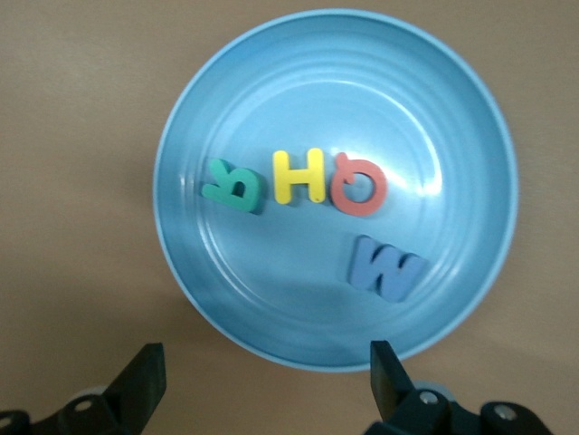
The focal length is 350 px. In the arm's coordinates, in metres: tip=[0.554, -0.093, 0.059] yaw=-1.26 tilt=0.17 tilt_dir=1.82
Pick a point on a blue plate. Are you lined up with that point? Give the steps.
Blue plate: at (356, 83)
Where the gripper would land: (288, 305)
Offset right in the image ≈ 0.041 m
Offset up in the image ≈ 0.132 m
Image right, in the arm's axes = (cos(yaw), sin(yaw)) = (cos(-1.26), sin(-1.26)) = (0.306, -0.952)
Image up, in the arm's axes = (-sin(yaw), cos(yaw)) = (0.952, 0.306)
Move = offset right × image right + offset up × image up = 0.041 × (0.306, -0.952) + 0.132 × (0.952, 0.306) = (0.138, 0.001) m
Target = tip + move = (0.554, -0.093) + (0.138, 0.001) = (0.692, -0.092) m
Length of the move = √(0.138² + 0.001²) = 0.138 m
Lined up (within 0.02 m)? 0.138 ≥ 0.02, so no
